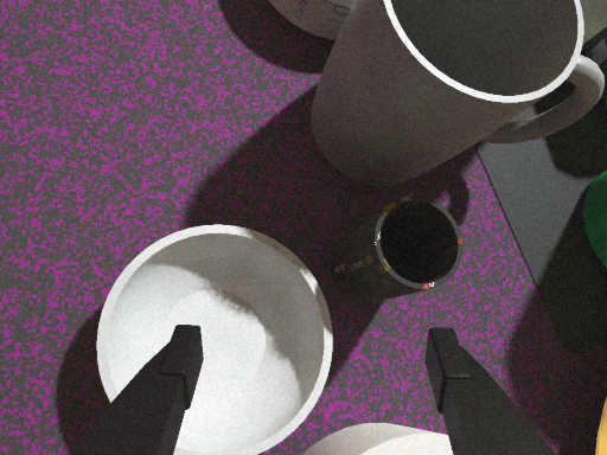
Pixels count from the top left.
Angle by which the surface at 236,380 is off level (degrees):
0°
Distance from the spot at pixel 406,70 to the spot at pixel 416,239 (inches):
3 inches
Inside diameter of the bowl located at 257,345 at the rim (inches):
3 inches
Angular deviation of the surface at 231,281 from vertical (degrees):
57°
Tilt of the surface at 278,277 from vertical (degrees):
36°
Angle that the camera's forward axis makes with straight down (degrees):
21°
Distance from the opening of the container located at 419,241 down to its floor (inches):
2 inches
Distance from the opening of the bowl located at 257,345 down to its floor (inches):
1 inch
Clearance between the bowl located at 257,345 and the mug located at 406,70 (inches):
2 inches
